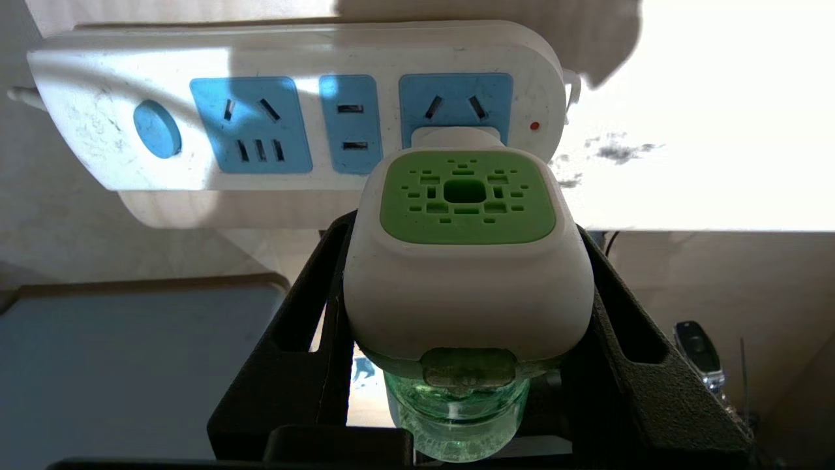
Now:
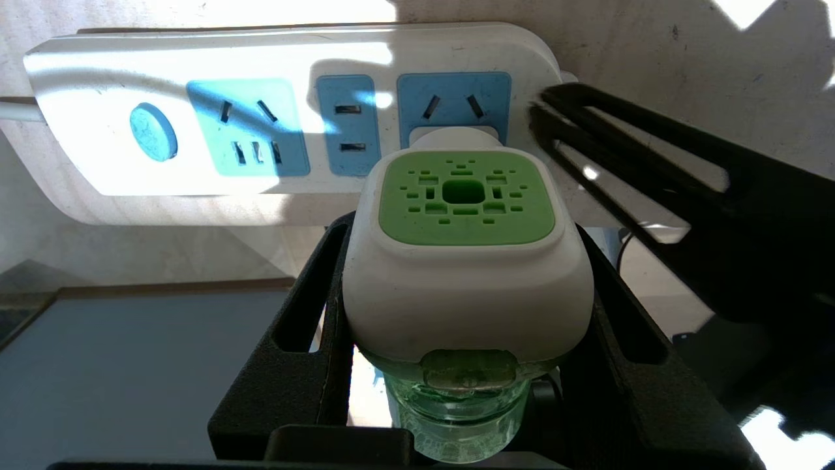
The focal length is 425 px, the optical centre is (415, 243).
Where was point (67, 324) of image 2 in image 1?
[31, 325]
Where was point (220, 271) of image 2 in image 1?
[199, 267]
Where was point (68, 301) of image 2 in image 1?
[31, 300]
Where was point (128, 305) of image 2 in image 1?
[100, 304]
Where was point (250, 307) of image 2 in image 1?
[232, 303]
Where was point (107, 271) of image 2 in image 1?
[75, 268]
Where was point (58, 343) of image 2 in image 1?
[22, 344]
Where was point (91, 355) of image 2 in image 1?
[60, 356]
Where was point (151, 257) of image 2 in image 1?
[124, 253]
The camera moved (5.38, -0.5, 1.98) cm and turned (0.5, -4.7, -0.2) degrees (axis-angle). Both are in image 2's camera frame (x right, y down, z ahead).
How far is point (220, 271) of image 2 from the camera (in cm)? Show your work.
Match in image 1: (199, 267)
Lens distortion: small
Corrected for the turn = (199, 267) rotated by (-0.5, 4.7, 0.2) degrees = (241, 269)
Shift in x = 241 − 220 = 21 px
Pixels from centre = 241 − 415 = -174 px
Depth = (focal length × move right − pixels from centre × move ahead) ÷ shift = (425 × 5.38 − (-174) × 1.98) ÷ 21 = (2286.5 − (-344.52)) ÷ 21 = 2631.02 ÷ 21 = 125.3 cm
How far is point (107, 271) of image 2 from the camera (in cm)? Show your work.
Match in image 1: (75, 268)
Lens distortion: small
Corrected for the turn = (75, 268) rotated by (-0.5, 4.7, 0.2) degrees = (129, 269)
Shift in x = 129 − 107 = 22 px
Pixels from centre = 129 − 415 = -286 px
Depth = (focal length × move right − pixels from centre × move ahead) ÷ shift = (425 × 5.38 − (-286) × 1.98) ÷ 22 = (2286.5 − (-566.28)) ÷ 22 = 2852.78 ÷ 22 = 129.7 cm
